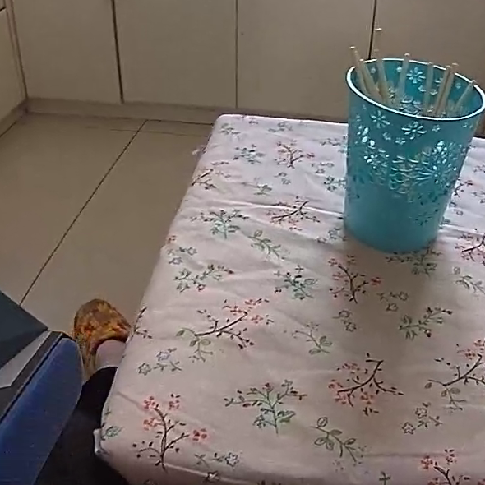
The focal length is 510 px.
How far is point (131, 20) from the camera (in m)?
1.35
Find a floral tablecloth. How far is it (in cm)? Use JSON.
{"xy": [370, 368], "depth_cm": 37.5}
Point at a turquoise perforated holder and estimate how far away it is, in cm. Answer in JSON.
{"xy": [411, 163], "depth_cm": 42.2}
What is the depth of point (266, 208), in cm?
53.8
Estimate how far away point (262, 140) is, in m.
0.65
